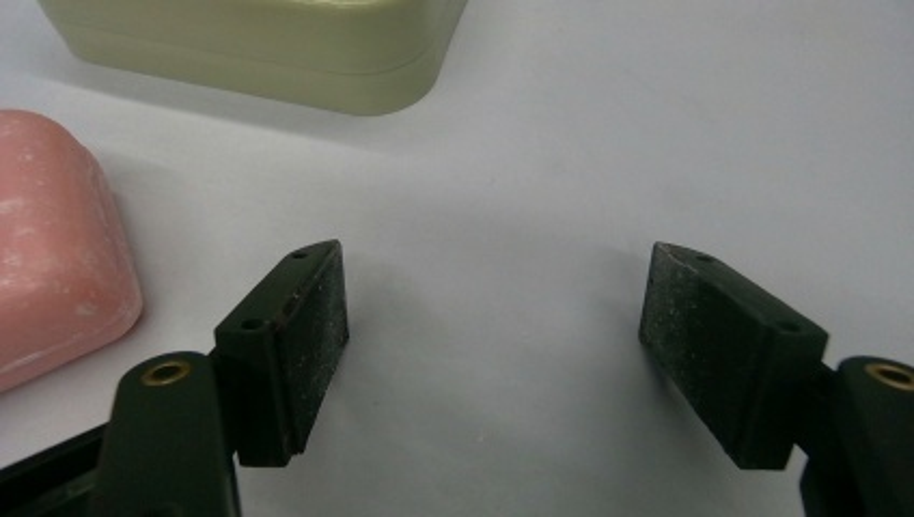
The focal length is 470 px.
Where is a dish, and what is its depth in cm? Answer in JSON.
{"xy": [270, 48], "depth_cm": 12.3}
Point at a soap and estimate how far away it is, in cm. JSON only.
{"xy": [52, 257], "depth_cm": 8.2}
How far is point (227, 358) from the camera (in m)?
0.062
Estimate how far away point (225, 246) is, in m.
0.114
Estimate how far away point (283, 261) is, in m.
0.081
